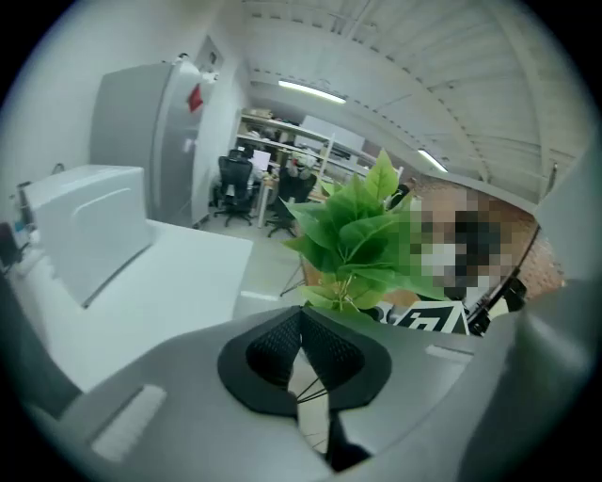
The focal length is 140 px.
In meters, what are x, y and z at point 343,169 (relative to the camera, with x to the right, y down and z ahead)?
(1.104, -1.824, 3.375)

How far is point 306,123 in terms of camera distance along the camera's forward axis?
3.070 metres

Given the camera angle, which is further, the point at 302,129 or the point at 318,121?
the point at 318,121

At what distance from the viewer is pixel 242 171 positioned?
5.705 feet

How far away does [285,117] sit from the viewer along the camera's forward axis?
3.008 meters

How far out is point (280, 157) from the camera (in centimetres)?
266.1

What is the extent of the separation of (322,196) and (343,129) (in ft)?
8.865

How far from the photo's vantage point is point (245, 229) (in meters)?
2.166

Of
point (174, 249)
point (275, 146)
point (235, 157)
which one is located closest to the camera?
point (174, 249)

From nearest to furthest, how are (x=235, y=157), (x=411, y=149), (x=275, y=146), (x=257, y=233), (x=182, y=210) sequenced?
(x=182, y=210)
(x=235, y=157)
(x=257, y=233)
(x=275, y=146)
(x=411, y=149)

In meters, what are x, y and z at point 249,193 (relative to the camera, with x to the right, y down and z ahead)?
(-0.780, -0.714, 2.035)

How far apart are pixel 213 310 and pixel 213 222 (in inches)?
85.72

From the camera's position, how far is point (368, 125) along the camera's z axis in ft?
9.685

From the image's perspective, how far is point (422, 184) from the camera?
13.118 feet

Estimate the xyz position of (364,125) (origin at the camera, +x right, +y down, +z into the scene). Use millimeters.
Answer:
(1677, -3040, 2975)

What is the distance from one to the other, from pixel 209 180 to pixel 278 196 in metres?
1.097

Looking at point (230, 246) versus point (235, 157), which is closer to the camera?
point (230, 246)

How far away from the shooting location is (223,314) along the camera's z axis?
0.913ft

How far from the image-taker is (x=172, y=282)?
0.287 meters

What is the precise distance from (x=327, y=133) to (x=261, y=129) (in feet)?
5.887

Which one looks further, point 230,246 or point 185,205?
point 185,205

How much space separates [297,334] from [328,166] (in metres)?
3.744

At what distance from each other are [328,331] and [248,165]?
207.9cm
